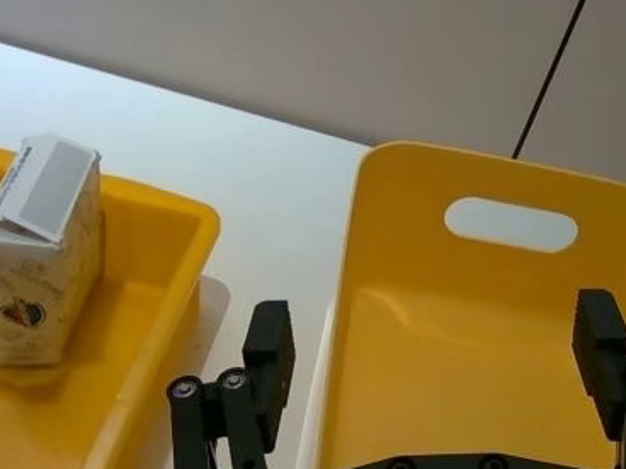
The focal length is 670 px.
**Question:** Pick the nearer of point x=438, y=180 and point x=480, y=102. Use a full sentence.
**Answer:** Between point x=438, y=180 and point x=480, y=102, the lens is nearest to point x=438, y=180.

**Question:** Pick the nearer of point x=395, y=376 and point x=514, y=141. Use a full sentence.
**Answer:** Between point x=395, y=376 and point x=514, y=141, the lens is nearest to point x=395, y=376.

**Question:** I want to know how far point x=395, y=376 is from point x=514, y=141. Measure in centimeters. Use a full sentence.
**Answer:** Taking depth into account, point x=395, y=376 and point x=514, y=141 are 23.6 cm apart.

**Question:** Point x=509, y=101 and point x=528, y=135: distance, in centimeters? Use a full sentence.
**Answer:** Between point x=509, y=101 and point x=528, y=135, the distance is 3.6 cm.

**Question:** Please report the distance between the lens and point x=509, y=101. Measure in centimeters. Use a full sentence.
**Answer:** The z-distance from the camera to point x=509, y=101 is 49.9 cm.

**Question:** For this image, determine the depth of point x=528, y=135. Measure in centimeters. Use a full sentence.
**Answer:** Measured from the camera, point x=528, y=135 is 51.7 cm away.

